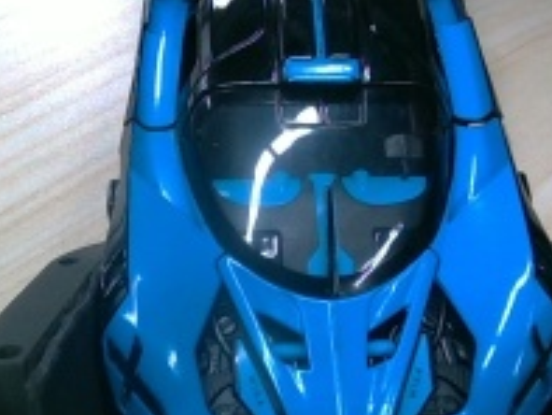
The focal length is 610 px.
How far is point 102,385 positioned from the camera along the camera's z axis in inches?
3.03

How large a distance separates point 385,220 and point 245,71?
1.12 inches

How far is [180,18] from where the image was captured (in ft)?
0.32

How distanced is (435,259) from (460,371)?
1.4 centimetres

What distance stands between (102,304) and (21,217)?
0.05m

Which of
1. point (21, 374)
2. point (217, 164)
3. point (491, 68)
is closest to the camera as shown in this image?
point (21, 374)

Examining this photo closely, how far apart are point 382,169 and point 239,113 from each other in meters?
0.02

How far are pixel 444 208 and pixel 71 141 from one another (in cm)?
8.5

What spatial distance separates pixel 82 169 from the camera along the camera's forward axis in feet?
0.42

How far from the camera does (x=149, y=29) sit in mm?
98

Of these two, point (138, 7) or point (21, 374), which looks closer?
point (21, 374)

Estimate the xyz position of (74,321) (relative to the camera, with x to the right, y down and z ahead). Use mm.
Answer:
(-24, 13, 70)

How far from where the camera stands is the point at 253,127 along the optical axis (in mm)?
83

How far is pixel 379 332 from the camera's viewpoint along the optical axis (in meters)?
0.07

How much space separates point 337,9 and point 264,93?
0.02 m

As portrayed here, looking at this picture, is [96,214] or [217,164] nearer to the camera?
[217,164]

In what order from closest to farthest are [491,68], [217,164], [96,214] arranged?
1. [217,164]
2. [96,214]
3. [491,68]

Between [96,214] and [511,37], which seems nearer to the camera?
[96,214]

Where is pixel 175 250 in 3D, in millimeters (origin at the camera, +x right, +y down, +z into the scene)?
(-13, 6, 78)

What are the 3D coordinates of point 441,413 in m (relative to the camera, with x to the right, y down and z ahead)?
(0.020, 0.025, 0.072)

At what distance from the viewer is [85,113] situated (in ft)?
0.45

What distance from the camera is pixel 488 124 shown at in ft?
0.29

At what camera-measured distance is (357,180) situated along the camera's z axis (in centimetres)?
8.1
